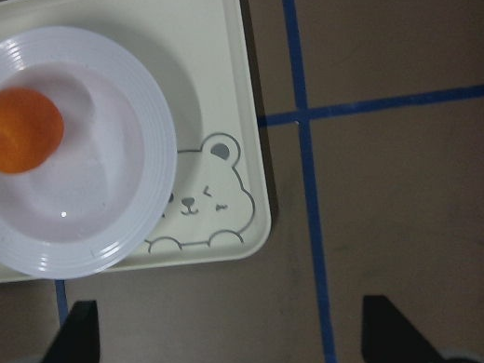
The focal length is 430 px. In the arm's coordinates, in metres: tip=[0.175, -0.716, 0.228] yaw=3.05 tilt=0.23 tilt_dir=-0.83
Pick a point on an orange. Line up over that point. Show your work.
Orange: at (14, 130)
Going straight down, the gripper lands at: (254, 227)
Gap right in the image ≈ -0.181 m
Gap up in the image ≈ 0.086 m
Image right, in the arm's axes = (cos(yaw), sin(yaw)) = (cos(3.05), sin(3.05)) = (-0.996, 0.091)
Image up, in the arm's axes = (-sin(yaw), cos(yaw)) = (-0.091, -0.996)
Move = gap right × image right + gap up × image up = -0.181 × (-0.996, 0.091) + 0.086 × (-0.091, -0.996) = (0.172, -0.102) m
Goal = tip + move = (0.175, -0.716) + (0.172, -0.102) = (0.347, -0.818) m
Length of the move = √(0.172² + (-0.102)²) = 0.200 m
Already lined up (within 0.02 m)? 0.200 ≥ 0.02, so no
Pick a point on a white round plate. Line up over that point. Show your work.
White round plate: at (64, 219)
Going straight down, the gripper lands at: (254, 227)
Gap right in the image ≈ -0.178 m
Gap up in the image ≈ 0.009 m
Image right, in the arm's axes = (cos(yaw), sin(yaw)) = (cos(3.05), sin(3.05)) = (-0.996, 0.091)
Image up, in the arm's axes = (-sin(yaw), cos(yaw)) = (-0.091, -0.996)
Move = gap right × image right + gap up × image up = -0.178 × (-0.996, 0.091) + 0.009 × (-0.091, -0.996) = (0.176, -0.025) m
Goal = tip + move = (0.175, -0.716) + (0.176, -0.025) = (0.351, -0.741) m
Length of the move = √(0.176² + (-0.025)²) = 0.178 m
Already lined up (within 0.02 m)? 0.178 ≥ 0.02, so no
